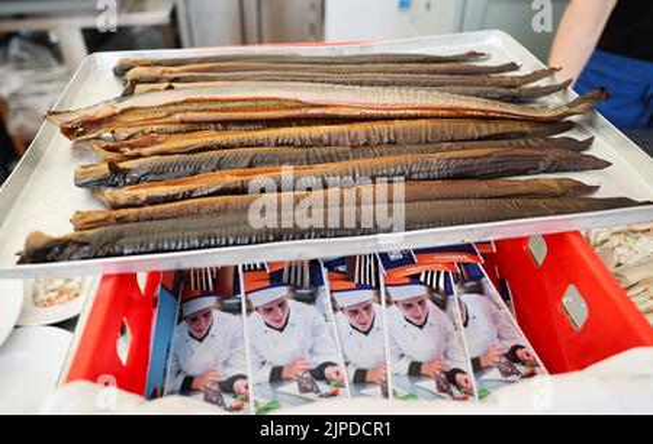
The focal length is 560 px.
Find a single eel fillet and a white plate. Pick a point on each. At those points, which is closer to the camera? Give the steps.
Single eel fillet: at (276, 232), depth: about 51.6 cm
White plate: at (52, 311), depth: about 64.4 cm
Compare the depths: 51.6 < 64.4
Closer: single eel fillet
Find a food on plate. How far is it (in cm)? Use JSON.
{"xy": [54, 290], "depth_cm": 66.5}
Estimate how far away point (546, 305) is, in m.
0.613
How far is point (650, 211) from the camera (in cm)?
54.0
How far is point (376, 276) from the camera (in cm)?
62.5
